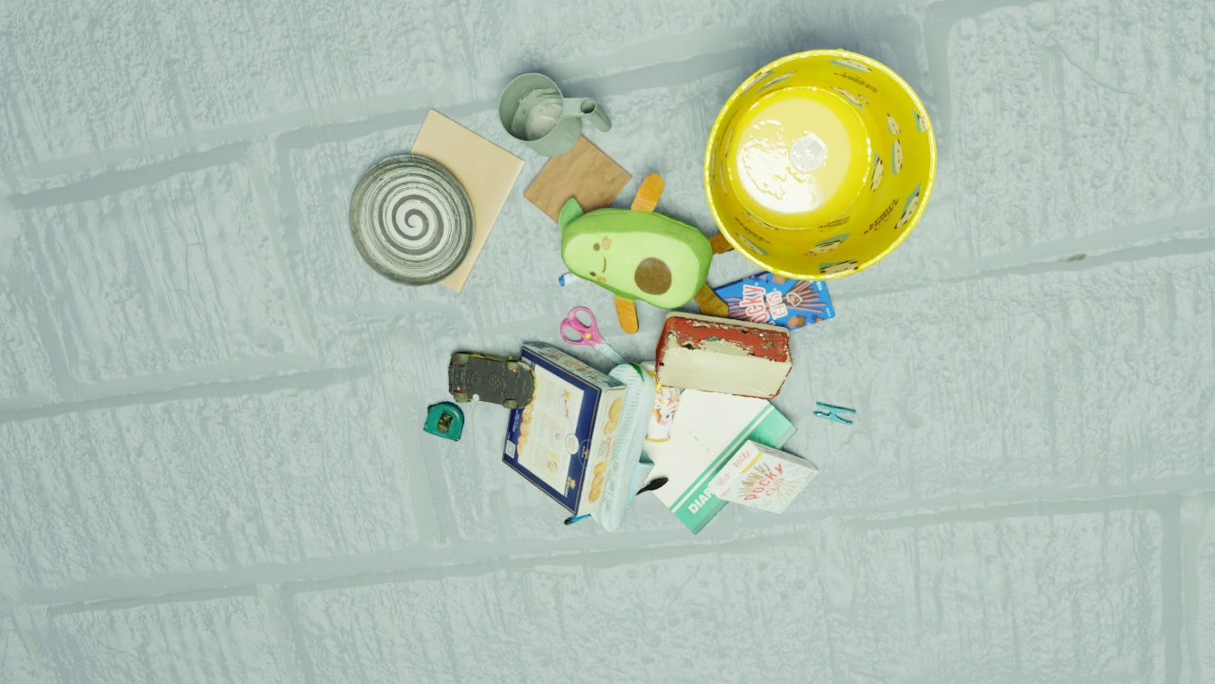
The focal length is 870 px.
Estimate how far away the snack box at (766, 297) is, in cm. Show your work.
Edge pixels: (713, 289), (834, 310)
Actual size ≈ 16.3 cm
Size in the image = √((834 − 713)² + (310 − 289)²) = 123 px
Depth = focal length × actual size ÷ size in the image = 870 × 16.3 ÷ 123 = 115.3 cm
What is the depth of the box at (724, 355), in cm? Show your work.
Edge pixels: (656, 346), (792, 365)
Actual size ≈ 17.7 cm
Size in the image = √((792 − 656)² + (365 − 346)²) = 137 px
Depth = focal length × actual size ÷ size in the image = 870 × 17.7 ÷ 137 = 112.4 cm
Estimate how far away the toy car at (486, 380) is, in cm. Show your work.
Edge pixels: (448, 374), (534, 385)
Actual size ≈ 12.0 cm
Size in the image = √((534 − 448)² + (385 − 374)²) = 87 px
Depth = focal length × actual size ÷ size in the image = 870 × 12.0 ÷ 87 = 120.0 cm
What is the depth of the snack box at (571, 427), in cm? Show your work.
Edge pixels: (579, 359), (548, 495)
Actual size ≈ 18.9 cm
Size in the image = √((579 − 548)² + (495 − 359)²) = 139 px
Depth = focal length × actual size ÷ size in the image = 870 × 18.9 ÷ 139 = 118.3 cm
